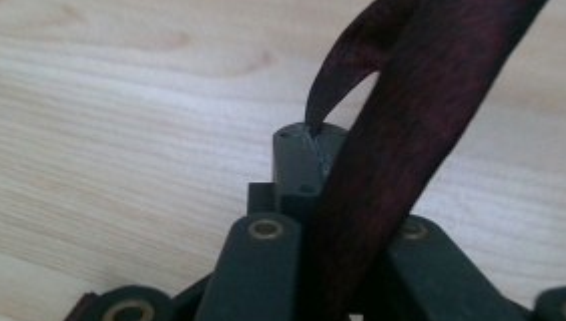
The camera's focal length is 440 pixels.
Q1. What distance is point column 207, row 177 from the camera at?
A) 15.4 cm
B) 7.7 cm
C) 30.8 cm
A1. A

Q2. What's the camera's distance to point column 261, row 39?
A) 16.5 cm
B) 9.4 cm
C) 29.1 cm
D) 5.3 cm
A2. A

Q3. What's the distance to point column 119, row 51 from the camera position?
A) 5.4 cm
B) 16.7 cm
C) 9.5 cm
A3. B

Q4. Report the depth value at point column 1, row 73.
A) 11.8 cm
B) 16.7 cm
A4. B

